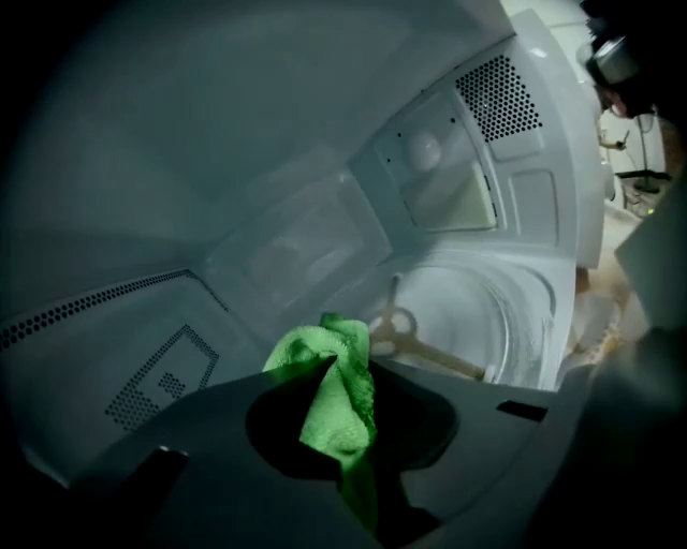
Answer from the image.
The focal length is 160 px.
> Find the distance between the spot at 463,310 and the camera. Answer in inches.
5.1 in.
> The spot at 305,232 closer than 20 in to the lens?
Yes.
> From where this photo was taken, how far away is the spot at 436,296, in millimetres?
160 mm.
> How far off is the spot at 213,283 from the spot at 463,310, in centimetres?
30.6 cm.
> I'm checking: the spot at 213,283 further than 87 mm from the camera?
Yes.
